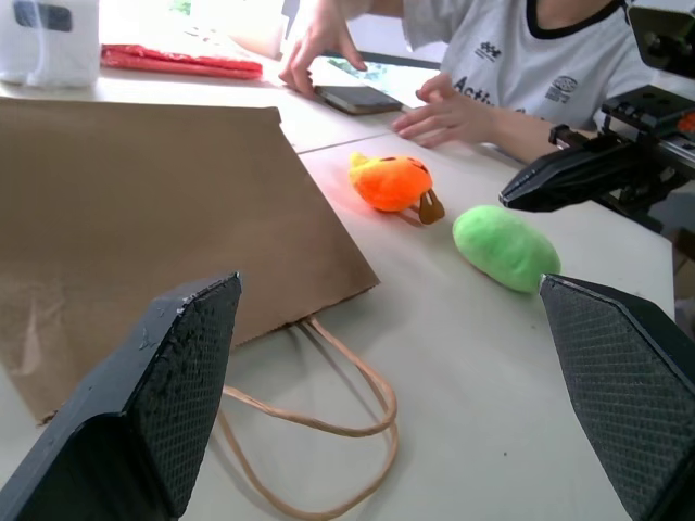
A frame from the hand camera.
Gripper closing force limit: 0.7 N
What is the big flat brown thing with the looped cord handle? It's a brown paper bag lying on its side.
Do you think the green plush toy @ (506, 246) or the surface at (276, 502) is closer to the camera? The surface at (276, 502), it seems.
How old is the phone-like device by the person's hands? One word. Unknown
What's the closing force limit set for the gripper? 0.7 N
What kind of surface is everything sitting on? The items are on a white tabletop.
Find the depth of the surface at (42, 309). Depth: 18.0 centimetres.
